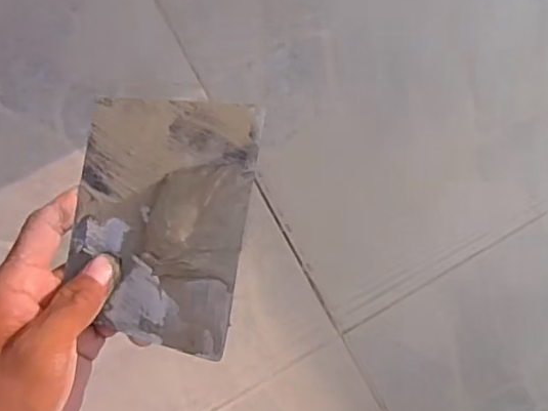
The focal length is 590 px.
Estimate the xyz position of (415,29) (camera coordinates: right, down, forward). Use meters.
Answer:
(0.123, -0.153, 0.508)

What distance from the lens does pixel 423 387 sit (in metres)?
0.537

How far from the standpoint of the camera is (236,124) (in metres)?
0.331

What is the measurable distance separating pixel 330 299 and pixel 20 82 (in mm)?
313

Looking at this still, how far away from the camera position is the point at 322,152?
0.511 m

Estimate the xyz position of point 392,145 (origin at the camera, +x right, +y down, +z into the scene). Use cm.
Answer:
(10.4, -5.3, 51.5)

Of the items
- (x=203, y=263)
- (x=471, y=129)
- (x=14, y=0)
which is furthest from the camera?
(x=471, y=129)

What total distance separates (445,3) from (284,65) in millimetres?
153

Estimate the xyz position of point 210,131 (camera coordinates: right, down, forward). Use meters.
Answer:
(-0.036, -0.041, 0.332)

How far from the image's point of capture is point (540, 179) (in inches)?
21.25

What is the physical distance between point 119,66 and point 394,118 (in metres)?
0.237

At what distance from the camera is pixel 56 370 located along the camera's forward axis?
28.0cm

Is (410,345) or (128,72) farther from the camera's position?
(410,345)

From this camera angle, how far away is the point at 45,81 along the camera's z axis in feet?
1.548

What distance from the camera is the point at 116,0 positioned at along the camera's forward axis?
477 millimetres

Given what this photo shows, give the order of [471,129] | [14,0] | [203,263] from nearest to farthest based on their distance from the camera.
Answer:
[203,263], [14,0], [471,129]

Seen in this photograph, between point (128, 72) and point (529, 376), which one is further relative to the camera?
point (529, 376)

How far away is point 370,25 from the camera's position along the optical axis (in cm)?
50.4

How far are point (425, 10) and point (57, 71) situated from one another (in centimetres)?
31.3

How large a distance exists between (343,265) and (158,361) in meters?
0.178

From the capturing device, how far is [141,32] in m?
0.484

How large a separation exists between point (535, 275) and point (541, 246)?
0.089 ft
